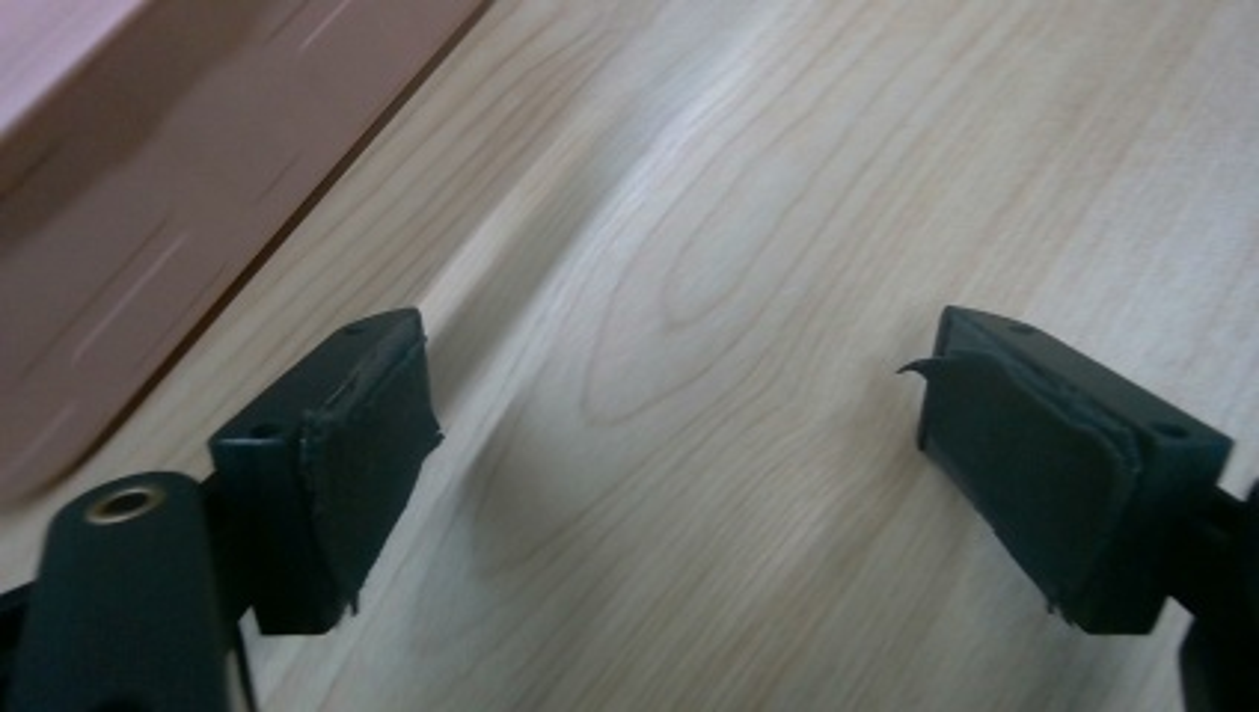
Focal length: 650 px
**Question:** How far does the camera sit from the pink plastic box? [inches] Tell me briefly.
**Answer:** Looks like 3.8 in.

